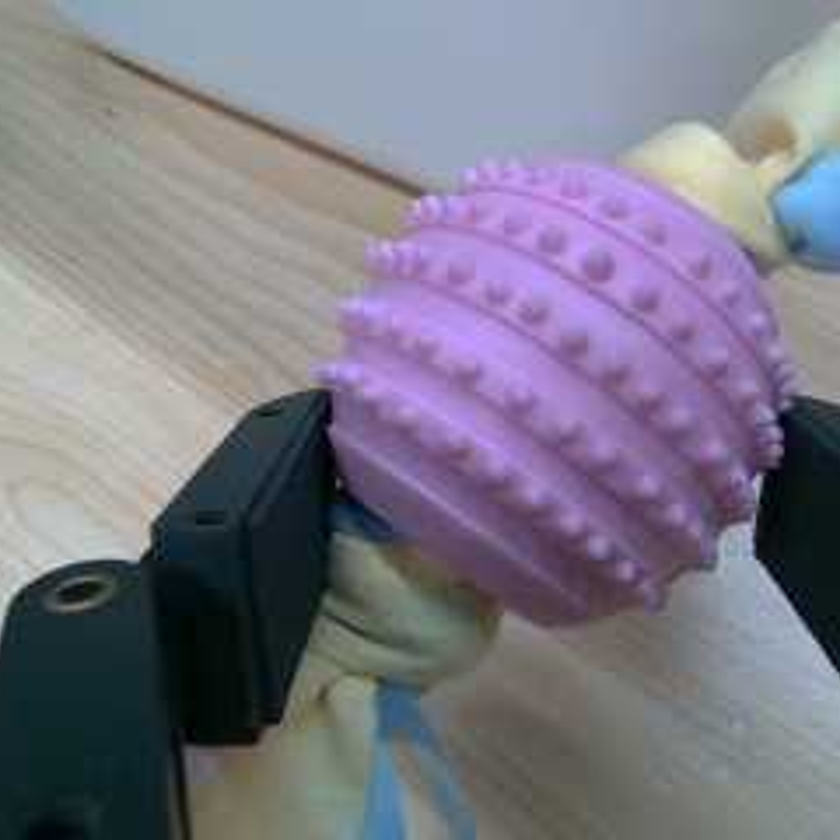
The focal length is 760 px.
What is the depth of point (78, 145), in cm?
24.7
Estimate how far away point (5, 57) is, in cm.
26.8
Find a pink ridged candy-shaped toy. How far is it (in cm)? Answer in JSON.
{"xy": [558, 379], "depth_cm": 7.7}
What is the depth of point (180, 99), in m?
0.254
